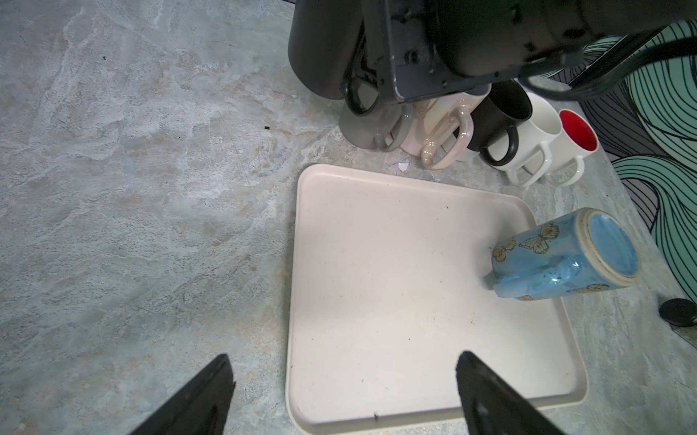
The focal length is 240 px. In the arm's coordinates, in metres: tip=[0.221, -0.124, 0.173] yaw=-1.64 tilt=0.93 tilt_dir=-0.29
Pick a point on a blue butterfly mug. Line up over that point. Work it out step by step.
Blue butterfly mug: pixel (558, 255)
Spot straight below the gripper: (296, 349)
Offset right in the image ≈ 0.272 m
Offset up in the image ≈ 0.086 m
Image right, in the arm's axes = (cos(yaw), sin(yaw)) = (cos(-1.64), sin(-1.64)) = (-0.069, -0.998)
Image up, in the arm's axes = (-sin(yaw), cos(yaw)) = (0.998, -0.069)
Move = offset right · image right + offset up · image up = 0.272 · (-0.069, -0.998) + 0.086 · (0.998, -0.069) = (0.067, -0.277) m
New position = tip + move = (0.221, -0.124) + (0.067, -0.277) = (0.288, -0.401) m
Length of the move = √(0.067² + (-0.277)²) = 0.285 m
Lined up before moving (within 0.02 m)? 0.285 ≥ 0.02, so no
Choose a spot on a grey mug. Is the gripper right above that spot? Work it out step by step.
Grey mug: pixel (357, 128)
Spot straight below the gripper: (296, 349)
Offset right in the image ≈ 0.061 m
Offset up in the image ≈ 0.258 m
Image right, in the arm's axes = (cos(yaw), sin(yaw)) = (cos(-1.64), sin(-1.64)) = (-0.069, -0.998)
Image up, in the arm's axes = (-sin(yaw), cos(yaw)) = (0.998, -0.069)
Move = offset right · image right + offset up · image up = 0.061 · (-0.069, -0.998) + 0.258 · (0.998, -0.069) = (0.253, -0.079) m
New position = tip + move = (0.221, -0.124) + (0.253, -0.079) = (0.474, -0.203) m
Length of the move = √(0.253² + (-0.079)²) = 0.265 m
Lined up (within 0.02 m)? 0.265 ≥ 0.02, so no
